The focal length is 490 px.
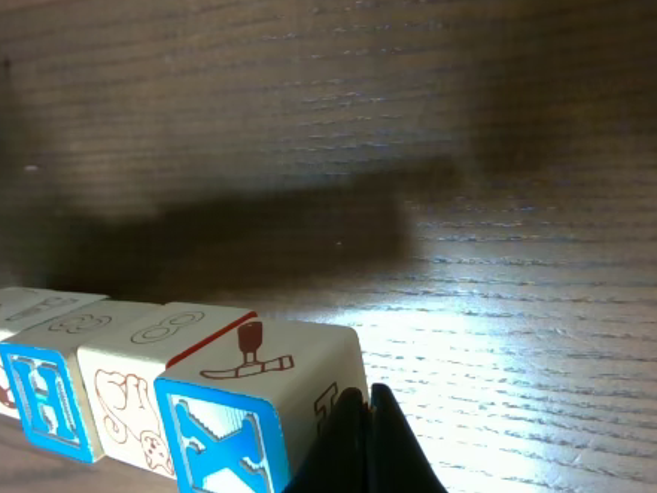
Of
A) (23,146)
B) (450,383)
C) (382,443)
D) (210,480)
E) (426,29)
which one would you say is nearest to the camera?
(382,443)

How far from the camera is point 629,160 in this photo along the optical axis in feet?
0.372

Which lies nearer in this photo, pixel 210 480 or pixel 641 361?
pixel 210 480

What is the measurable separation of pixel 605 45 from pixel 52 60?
0.164 meters

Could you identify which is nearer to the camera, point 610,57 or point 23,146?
point 610,57

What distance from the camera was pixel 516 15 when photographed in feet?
0.375

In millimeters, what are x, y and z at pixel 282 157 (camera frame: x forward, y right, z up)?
(143, -13, 26)

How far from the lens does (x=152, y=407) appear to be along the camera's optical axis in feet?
0.339

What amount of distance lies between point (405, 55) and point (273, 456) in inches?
3.93

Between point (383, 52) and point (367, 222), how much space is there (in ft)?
0.151

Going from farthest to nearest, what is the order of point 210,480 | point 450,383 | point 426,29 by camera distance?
point 450,383 → point 426,29 → point 210,480

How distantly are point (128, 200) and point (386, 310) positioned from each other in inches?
3.67

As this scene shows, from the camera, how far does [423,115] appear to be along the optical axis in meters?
0.127

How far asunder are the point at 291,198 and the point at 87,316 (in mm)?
66

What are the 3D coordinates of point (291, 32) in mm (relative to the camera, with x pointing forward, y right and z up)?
(133, -10, 59)

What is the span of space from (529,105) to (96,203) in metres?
0.141

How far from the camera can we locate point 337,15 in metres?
0.128

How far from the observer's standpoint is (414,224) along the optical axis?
13.5cm

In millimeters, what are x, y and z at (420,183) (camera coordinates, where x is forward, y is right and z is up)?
(131, 25, 17)

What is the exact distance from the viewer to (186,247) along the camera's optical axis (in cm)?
16.2

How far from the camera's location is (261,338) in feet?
0.350

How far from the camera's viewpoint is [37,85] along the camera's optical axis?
166 mm

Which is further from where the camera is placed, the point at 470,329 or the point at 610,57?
the point at 470,329
